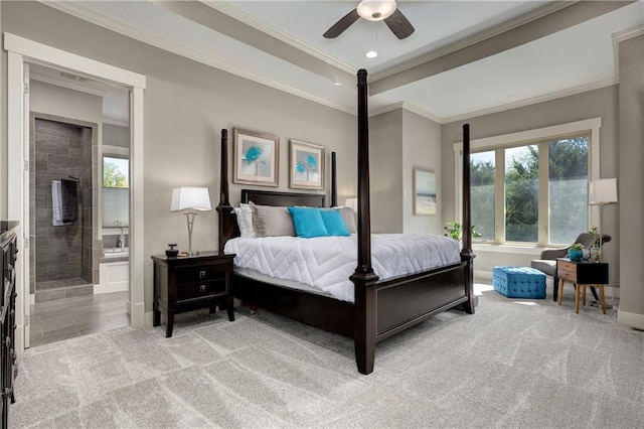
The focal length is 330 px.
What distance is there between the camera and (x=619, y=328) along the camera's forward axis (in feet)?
10.5

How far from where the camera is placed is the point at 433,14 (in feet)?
11.5

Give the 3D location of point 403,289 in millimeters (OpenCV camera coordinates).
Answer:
(683, 632, 2754)

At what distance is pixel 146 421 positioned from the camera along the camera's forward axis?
70.2 inches

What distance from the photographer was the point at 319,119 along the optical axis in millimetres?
5316

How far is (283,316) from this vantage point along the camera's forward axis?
11.3ft

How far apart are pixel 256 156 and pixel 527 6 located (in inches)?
137

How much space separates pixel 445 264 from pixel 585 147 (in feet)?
11.2

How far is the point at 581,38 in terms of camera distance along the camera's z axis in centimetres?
354

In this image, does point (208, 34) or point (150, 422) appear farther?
point (208, 34)

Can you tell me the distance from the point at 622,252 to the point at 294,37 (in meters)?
4.36

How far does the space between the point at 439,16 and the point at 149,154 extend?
3.46 meters

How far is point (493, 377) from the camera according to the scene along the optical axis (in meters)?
2.25

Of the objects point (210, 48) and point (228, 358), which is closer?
point (228, 358)

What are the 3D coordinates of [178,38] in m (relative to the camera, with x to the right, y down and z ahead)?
(-1.55, -1.90, 3.54)

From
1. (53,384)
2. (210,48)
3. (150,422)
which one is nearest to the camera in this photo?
(150,422)

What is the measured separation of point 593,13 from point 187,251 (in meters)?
4.86

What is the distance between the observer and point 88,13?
3.05m

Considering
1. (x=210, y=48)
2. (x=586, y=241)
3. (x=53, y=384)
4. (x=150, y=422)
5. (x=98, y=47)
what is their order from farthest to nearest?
(x=586, y=241)
(x=210, y=48)
(x=98, y=47)
(x=53, y=384)
(x=150, y=422)

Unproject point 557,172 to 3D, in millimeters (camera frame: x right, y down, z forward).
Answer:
(3760, -665, 5203)

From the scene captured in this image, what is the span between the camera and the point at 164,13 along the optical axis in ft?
10.2

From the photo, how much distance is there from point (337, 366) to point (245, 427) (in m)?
0.87

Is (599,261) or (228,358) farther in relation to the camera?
(599,261)
